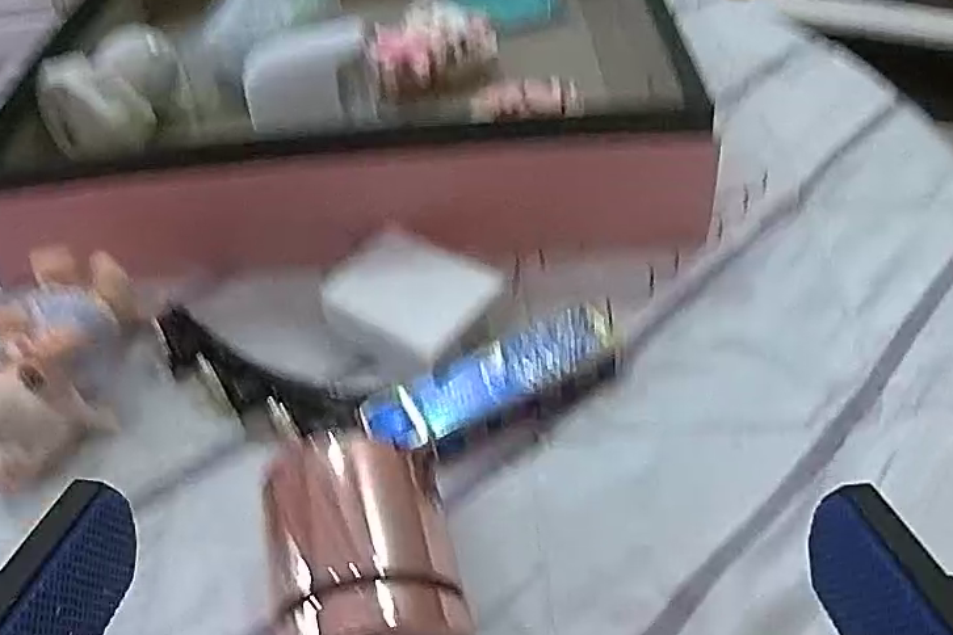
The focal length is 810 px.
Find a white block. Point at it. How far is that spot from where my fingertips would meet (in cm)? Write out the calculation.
Where the fingertips would meet: pixel (473, 486), depth ~ 12.9 cm
White block: pixel (404, 302), depth ~ 25.1 cm
Ahead = object depth - fingertip depth = 25.1 - 12.9 = 12.2 cm
Right of the fingertips ~ -2.0 cm
Down from the fingertips ~ -2.4 cm
Total distance = sqrt(ahead**2 + right**2 + down**2) = sqrt(12.2**2 + (-2.0)**2 + (-2.4)**2) = 12.6 cm
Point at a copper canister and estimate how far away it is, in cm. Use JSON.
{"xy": [368, 598], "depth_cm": 16.2}
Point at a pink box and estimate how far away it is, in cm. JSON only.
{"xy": [616, 177], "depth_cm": 26.3}
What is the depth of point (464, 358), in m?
0.244
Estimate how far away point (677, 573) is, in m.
0.195
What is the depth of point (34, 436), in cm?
22.0
